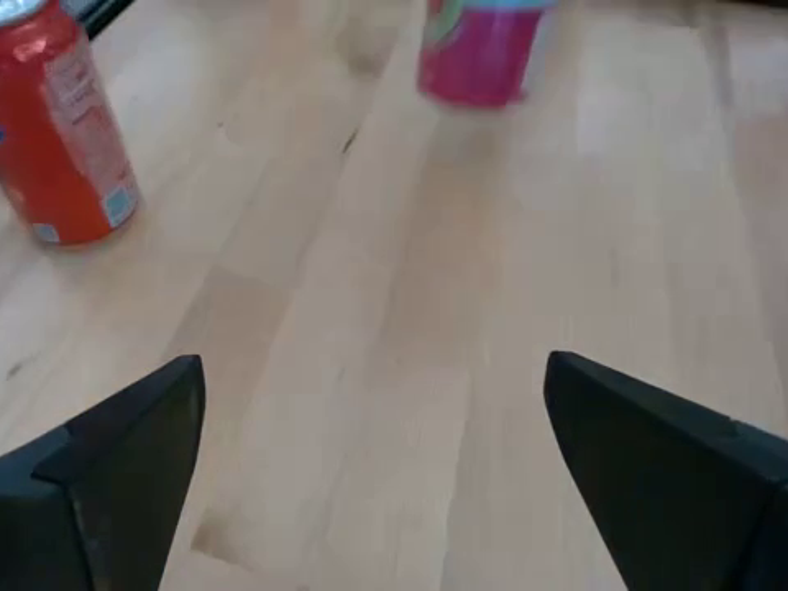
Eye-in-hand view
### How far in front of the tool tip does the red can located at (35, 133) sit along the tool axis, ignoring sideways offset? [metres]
0.139 metres

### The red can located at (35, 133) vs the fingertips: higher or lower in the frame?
Higher

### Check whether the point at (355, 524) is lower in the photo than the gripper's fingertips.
Yes

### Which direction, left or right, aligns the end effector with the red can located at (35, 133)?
Left

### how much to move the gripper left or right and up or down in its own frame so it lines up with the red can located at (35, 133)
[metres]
Left 0.132 metres and up 0.041 metres

